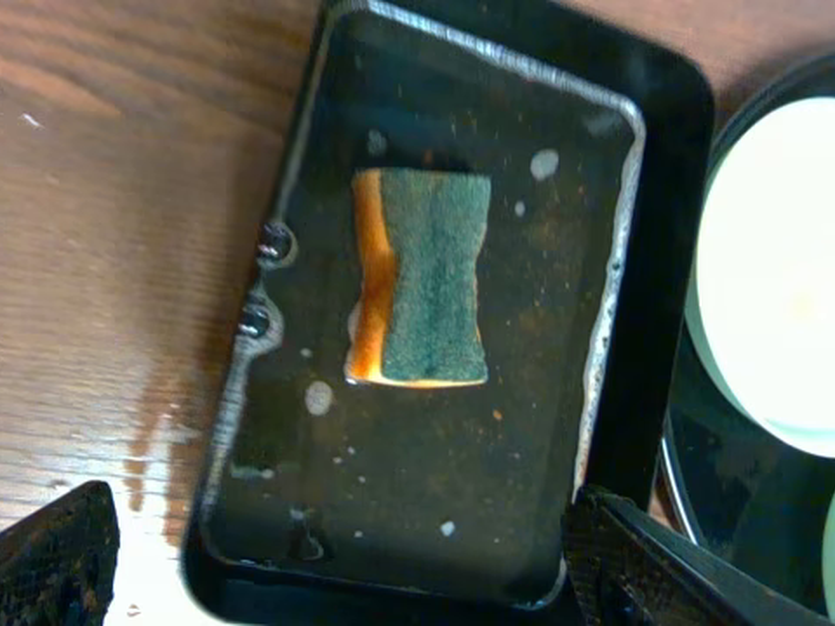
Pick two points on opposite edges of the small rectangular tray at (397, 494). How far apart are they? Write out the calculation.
Actual size ≈ 18.7 cm
Edge pixels: (260, 273), (671, 352)
Size in the image = sqrt((671 - 260)^2 + (352 - 273)^2) = 419 px
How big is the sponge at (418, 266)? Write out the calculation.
Actual size ≈ 8.9 cm
Edge pixels: (416, 387), (420, 171)
Size in the image = sqrt((420 - 416)^2 + (387 - 171)^2) = 216 px
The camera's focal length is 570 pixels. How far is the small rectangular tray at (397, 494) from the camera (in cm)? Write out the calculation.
Distance = focal length * actual size / size in the image = 570 * 18.7 / 419 = 25.4 cm
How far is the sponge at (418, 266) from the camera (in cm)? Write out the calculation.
Distance = focal length * actual size / size in the image = 570 * 8.9 / 216 = 23.5 cm
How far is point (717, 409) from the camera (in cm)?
29.2
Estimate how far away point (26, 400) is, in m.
0.217
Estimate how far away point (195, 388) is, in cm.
23.3
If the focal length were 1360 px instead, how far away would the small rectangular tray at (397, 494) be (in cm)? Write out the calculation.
Distance = focal length * actual size / size in the image = 1360 * 18.7 / 419 = 60.7 cm
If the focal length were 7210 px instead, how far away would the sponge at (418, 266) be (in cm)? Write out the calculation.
Distance = focal length * actual size / size in the image = 7210 * 8.9 / 216 = 297.1 cm
